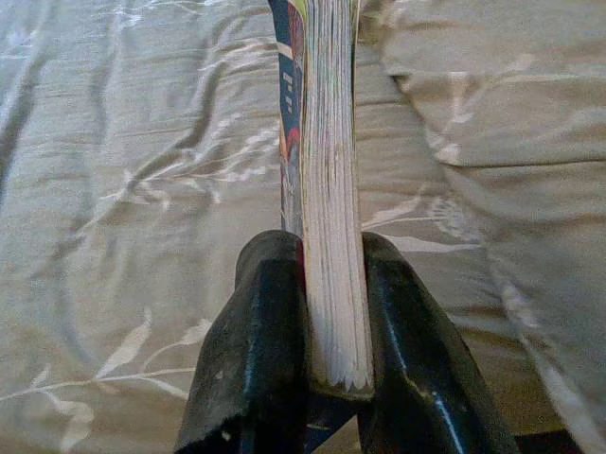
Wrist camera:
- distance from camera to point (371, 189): 16 in.
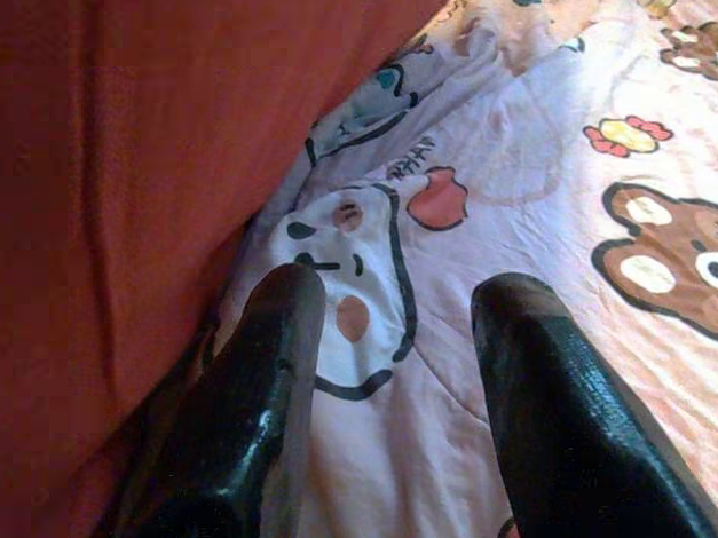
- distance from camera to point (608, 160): 19 in.
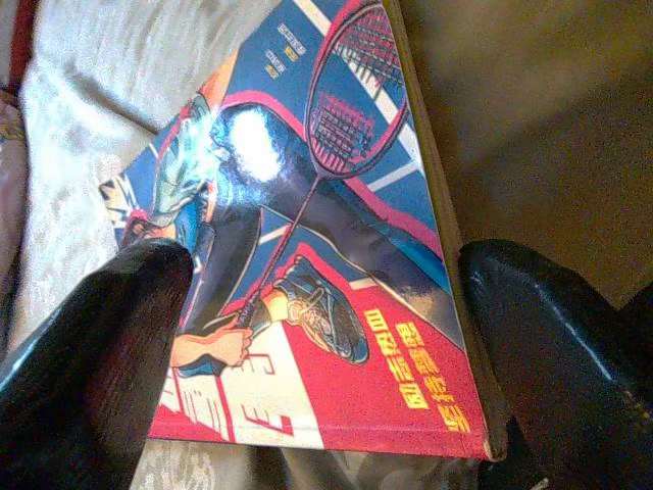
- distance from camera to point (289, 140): 5 in.
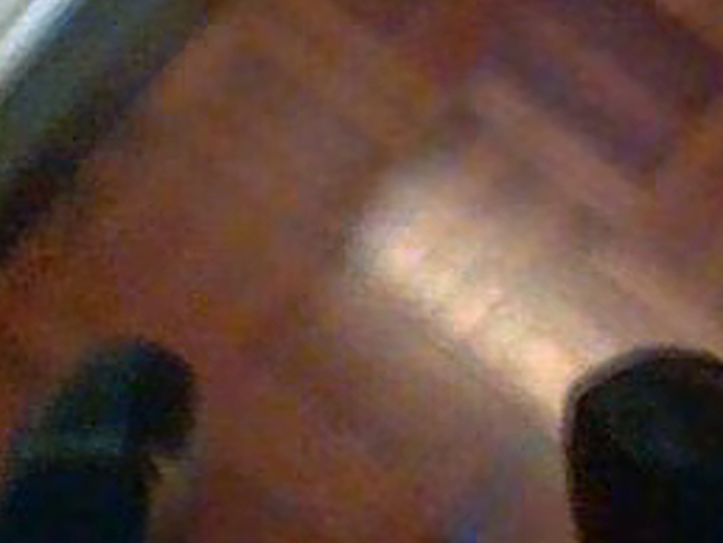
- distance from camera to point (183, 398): 4 in.
